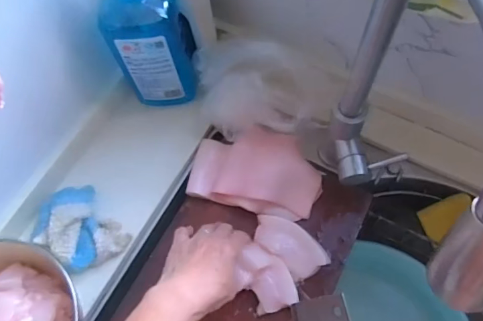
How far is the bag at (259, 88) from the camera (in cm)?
56.7
